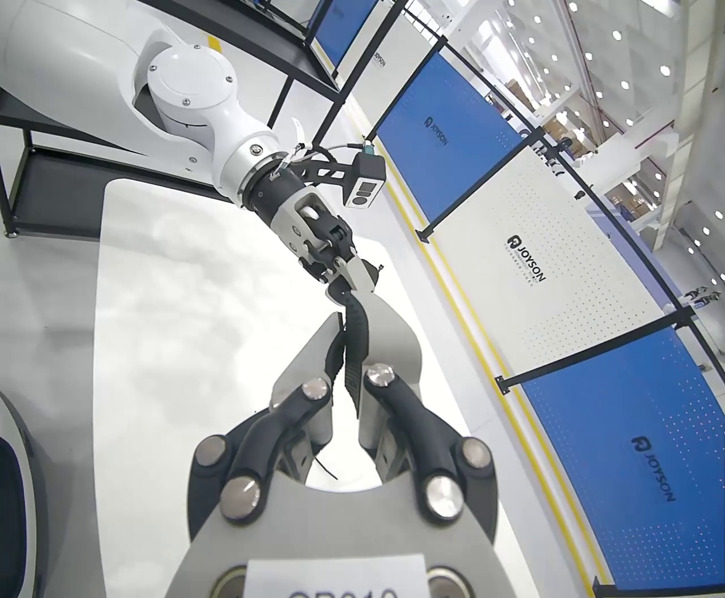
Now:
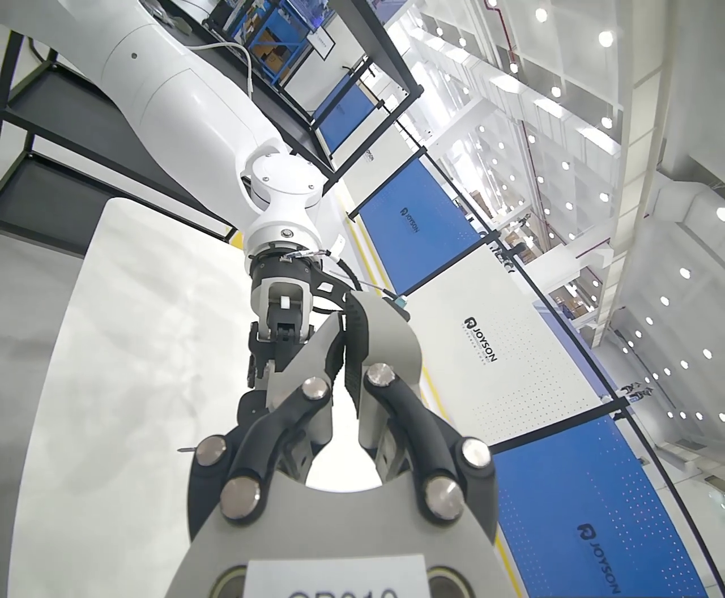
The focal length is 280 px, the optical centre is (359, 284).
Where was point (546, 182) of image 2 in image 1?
[596, 58]
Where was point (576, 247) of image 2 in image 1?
[635, 134]
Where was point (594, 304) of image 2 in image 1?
[657, 201]
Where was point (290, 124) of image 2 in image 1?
[279, 45]
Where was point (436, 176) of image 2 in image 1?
[462, 70]
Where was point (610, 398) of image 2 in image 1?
[673, 308]
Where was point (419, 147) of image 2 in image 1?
[438, 38]
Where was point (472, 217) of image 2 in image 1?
[510, 114]
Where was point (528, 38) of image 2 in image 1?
out of view
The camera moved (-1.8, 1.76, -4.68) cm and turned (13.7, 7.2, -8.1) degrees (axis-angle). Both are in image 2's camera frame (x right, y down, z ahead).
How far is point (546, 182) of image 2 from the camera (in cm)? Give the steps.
In image 1: (596, 58)
Lens distortion: too large to triangulate
Depth by eye ≈ 375.8 cm
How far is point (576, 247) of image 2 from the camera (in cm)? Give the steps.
In image 1: (635, 134)
Lens distortion: too large to triangulate
Depth by eye ≈ 305.0 cm
